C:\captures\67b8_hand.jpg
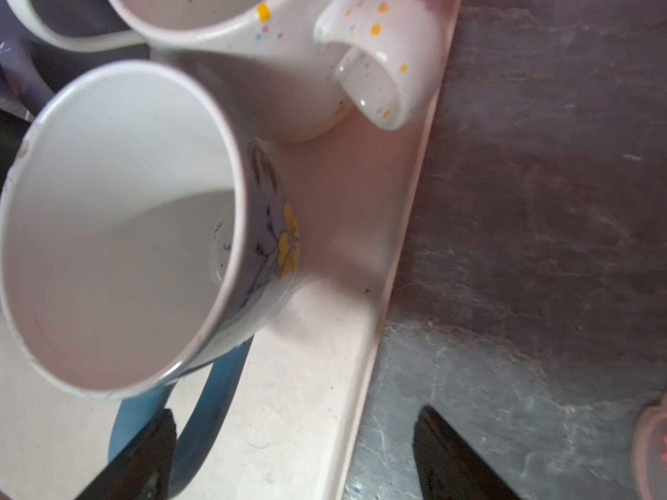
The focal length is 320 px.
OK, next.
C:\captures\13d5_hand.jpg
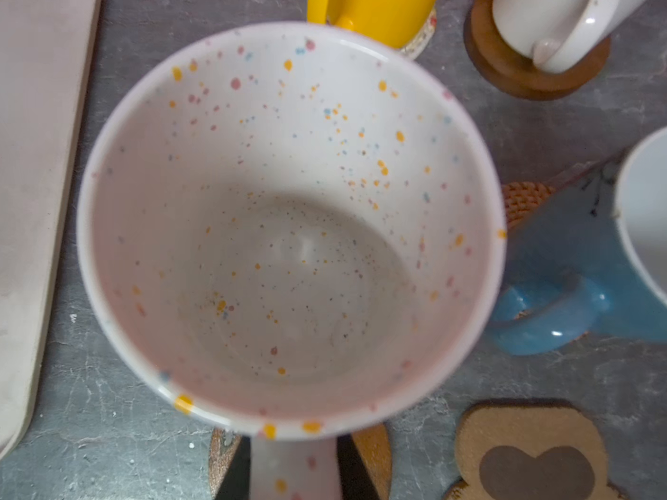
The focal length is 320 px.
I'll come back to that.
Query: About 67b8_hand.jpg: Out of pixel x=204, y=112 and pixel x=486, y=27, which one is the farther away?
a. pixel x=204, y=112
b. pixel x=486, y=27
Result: b
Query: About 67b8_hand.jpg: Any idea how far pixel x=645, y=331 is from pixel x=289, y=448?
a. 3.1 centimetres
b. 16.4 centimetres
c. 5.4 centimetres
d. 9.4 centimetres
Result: b
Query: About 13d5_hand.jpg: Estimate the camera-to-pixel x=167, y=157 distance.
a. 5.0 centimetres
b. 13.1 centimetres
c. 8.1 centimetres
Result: c
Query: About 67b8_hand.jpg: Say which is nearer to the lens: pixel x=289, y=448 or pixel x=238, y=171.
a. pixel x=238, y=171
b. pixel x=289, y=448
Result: a
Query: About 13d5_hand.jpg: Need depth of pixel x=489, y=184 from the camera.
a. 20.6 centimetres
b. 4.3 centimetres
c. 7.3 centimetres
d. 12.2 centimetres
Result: c
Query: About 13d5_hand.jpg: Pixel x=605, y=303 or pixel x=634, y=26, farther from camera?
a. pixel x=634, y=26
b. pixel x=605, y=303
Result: a
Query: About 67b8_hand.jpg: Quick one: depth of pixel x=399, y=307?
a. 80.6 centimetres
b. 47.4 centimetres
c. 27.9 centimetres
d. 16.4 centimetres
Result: d
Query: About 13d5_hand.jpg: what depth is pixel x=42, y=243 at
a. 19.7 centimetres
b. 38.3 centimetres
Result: a
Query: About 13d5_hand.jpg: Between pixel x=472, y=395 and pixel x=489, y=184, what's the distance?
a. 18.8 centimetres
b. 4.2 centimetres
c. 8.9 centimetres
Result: a
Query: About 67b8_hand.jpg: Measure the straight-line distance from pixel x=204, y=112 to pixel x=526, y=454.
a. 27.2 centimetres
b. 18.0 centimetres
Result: b
